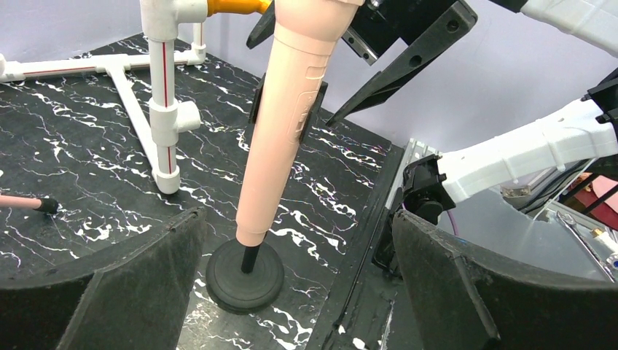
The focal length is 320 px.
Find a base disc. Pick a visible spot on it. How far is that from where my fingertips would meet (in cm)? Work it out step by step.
Where the fingertips would meet: at (298, 215), depth ≈ 14.9 cm
Base disc: at (243, 292), depth ≈ 41.3 cm
Forward = object depth − fingertip depth = 41.3 − 14.9 = 26.4 cm
Right of the fingertips ≈ -7.6 cm
Down from the fingertips ≈ 13.2 cm
Distance = √(forward² + right² + down²) = √(26.4² + (-7.6)² + 13.2²) = 30.5 cm
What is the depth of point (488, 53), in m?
0.601
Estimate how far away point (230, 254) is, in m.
0.449
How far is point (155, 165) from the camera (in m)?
0.507
